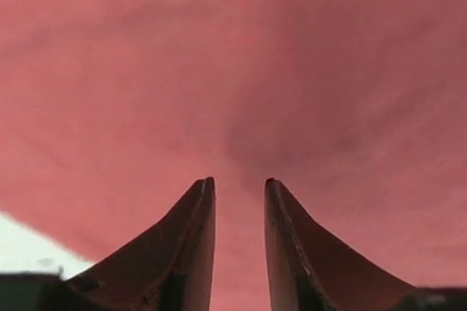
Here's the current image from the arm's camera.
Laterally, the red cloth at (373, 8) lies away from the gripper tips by 3.5cm to the right.
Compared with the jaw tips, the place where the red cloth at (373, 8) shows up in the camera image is higher.
